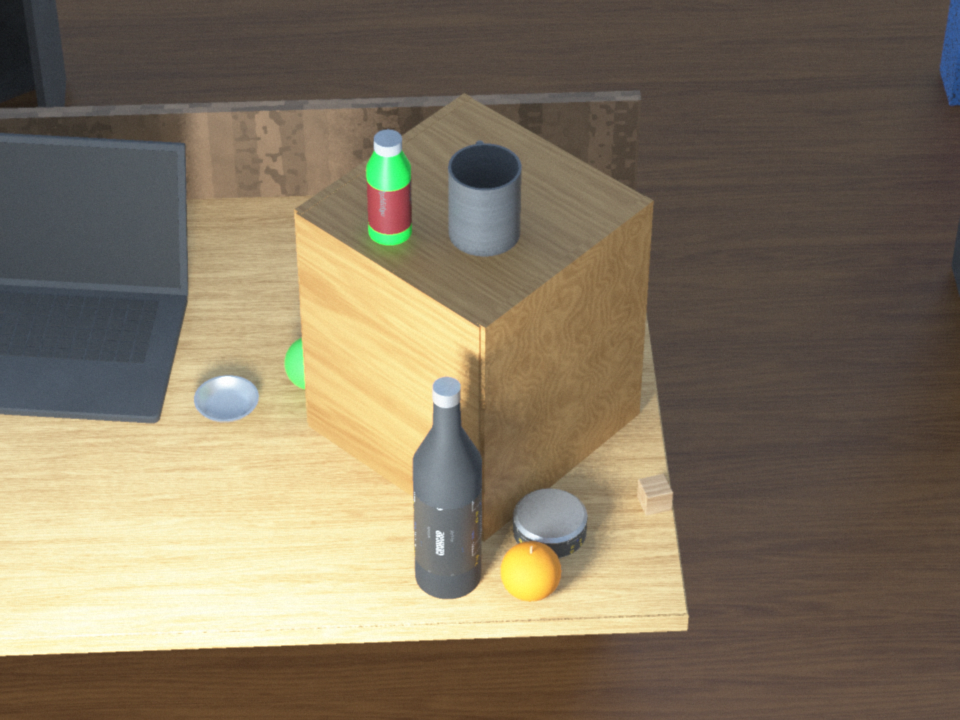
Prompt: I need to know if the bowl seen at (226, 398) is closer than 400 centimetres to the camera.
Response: yes

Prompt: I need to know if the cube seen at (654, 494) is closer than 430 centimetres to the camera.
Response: yes

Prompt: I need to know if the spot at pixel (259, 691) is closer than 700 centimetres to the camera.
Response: yes

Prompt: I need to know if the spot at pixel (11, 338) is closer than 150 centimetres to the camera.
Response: no

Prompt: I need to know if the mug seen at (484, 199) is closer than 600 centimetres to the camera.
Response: yes

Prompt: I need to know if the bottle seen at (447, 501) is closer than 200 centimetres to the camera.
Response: no

